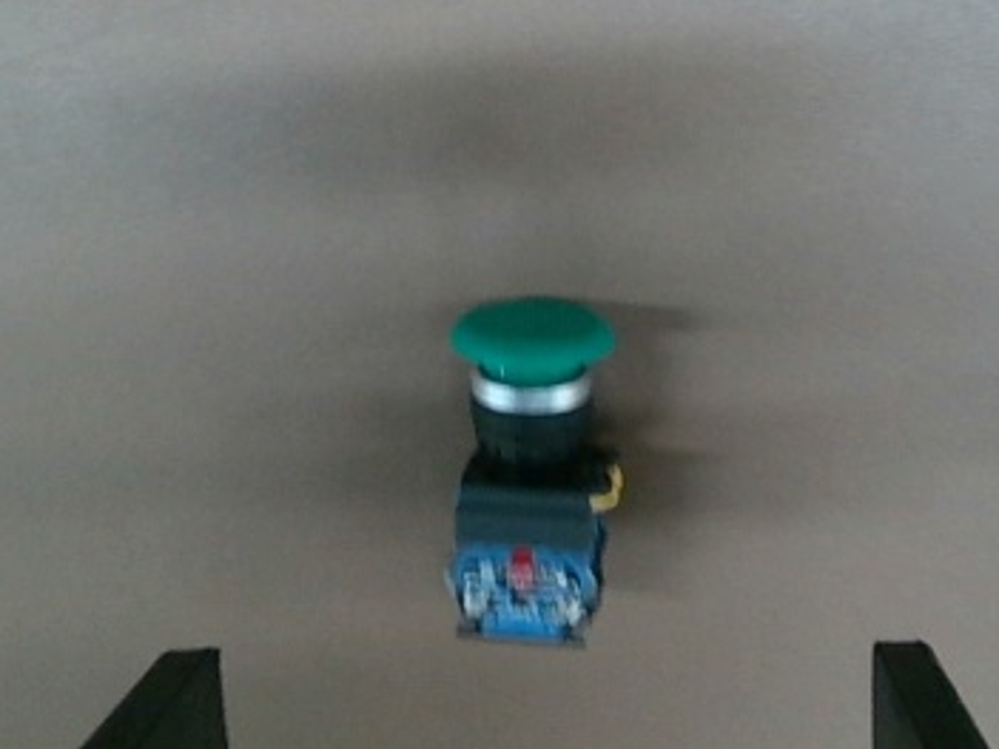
Query: Which direction, left or right, aligns the end effector with the button at [527, 477]?
A) left
B) right
Result: A) left
Query: What's the forward offset of the button at [527, 477] from the fingertips along the tool axis?
A) 83 centimeters
B) 11 centimeters
C) 42 centimeters
D) 21 centimeters
Result: B) 11 centimeters
